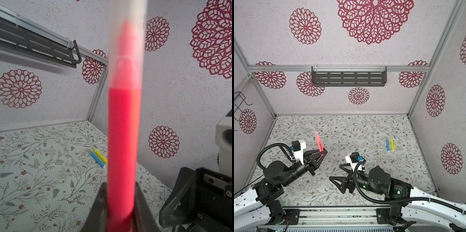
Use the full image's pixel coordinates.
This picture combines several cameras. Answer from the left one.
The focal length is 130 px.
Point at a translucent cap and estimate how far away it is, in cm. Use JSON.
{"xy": [127, 40], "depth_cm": 5.0}
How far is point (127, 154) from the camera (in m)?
0.062
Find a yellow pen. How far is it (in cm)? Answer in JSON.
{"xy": [100, 154], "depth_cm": 64.7}
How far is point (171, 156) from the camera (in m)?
0.705
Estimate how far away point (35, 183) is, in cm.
41.9
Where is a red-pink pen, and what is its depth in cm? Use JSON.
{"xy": [122, 130], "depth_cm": 5.9}
